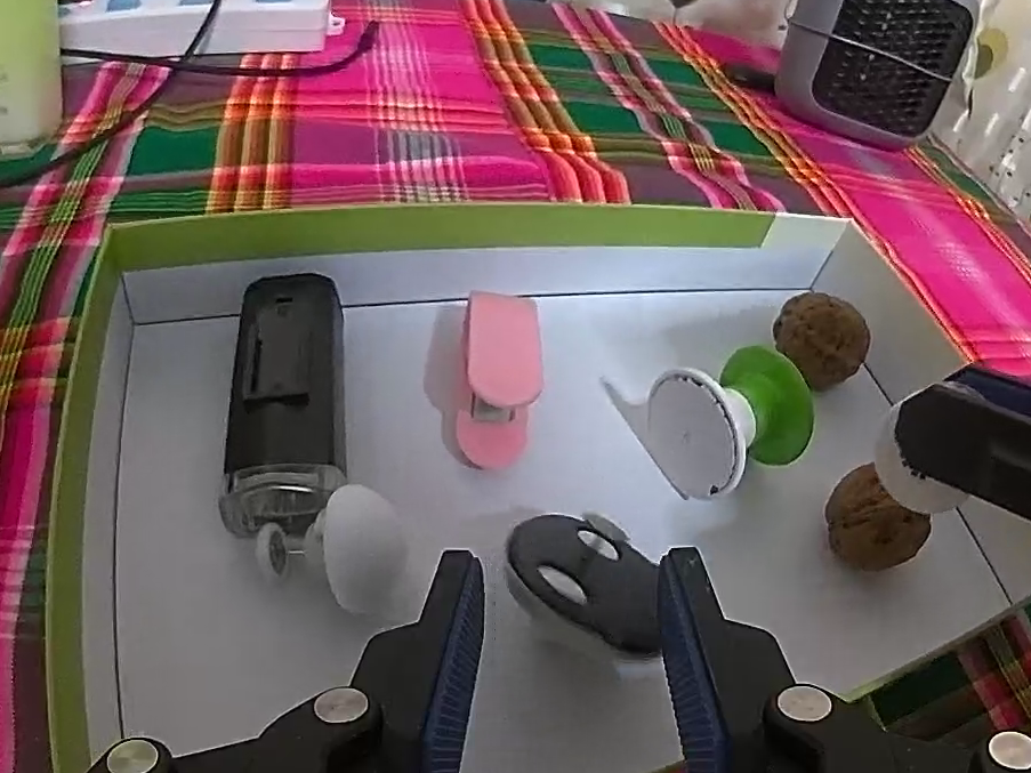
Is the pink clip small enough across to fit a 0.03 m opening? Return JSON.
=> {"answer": true}
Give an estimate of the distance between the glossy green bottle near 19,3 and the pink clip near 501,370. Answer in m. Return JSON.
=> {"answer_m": 0.233}
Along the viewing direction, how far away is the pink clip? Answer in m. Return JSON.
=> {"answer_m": 0.163}
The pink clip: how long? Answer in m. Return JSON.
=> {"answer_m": 0.045}
